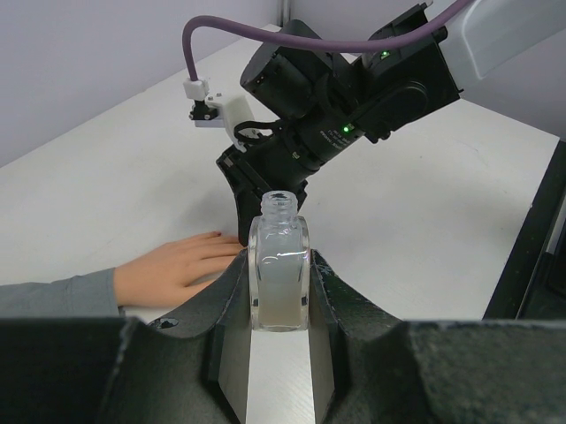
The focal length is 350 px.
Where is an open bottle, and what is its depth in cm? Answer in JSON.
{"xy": [280, 265], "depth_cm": 13.1}
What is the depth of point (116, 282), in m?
0.39
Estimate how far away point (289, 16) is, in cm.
89.9
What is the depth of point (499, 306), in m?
0.43
